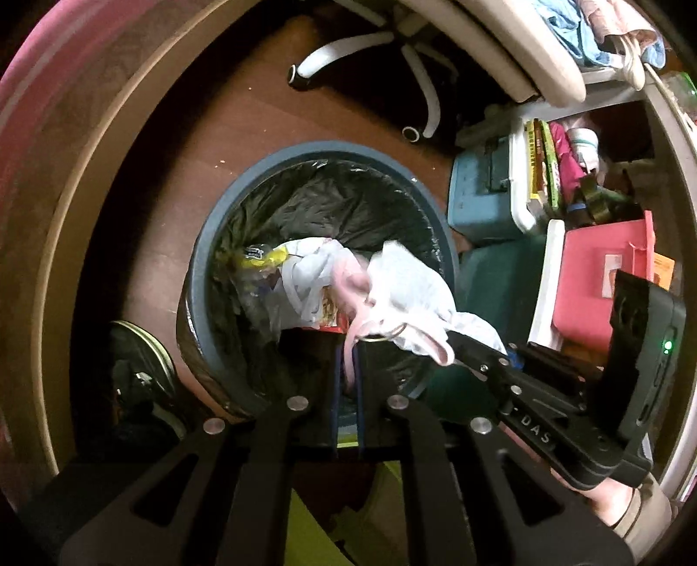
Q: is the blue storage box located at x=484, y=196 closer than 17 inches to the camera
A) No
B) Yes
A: A)
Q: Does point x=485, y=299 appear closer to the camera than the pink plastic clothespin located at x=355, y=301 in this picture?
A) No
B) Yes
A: A)
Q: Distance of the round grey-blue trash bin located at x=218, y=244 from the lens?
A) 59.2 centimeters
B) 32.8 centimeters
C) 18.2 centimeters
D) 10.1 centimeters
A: C)
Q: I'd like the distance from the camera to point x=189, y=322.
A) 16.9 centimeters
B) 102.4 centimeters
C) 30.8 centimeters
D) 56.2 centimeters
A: A)
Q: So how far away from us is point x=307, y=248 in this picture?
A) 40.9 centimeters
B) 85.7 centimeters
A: A)
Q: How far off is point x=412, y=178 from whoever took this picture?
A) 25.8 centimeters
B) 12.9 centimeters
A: A)
